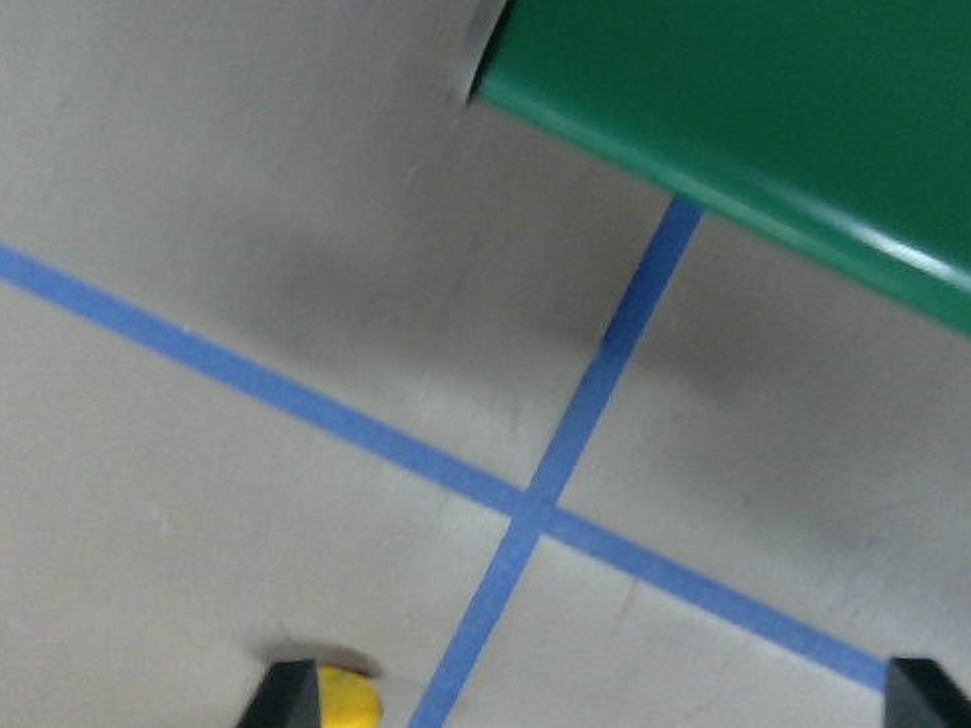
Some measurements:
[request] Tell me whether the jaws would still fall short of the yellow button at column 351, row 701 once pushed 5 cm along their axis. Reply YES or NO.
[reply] YES.
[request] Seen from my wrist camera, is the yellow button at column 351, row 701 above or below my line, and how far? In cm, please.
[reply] Down 5.6 cm.
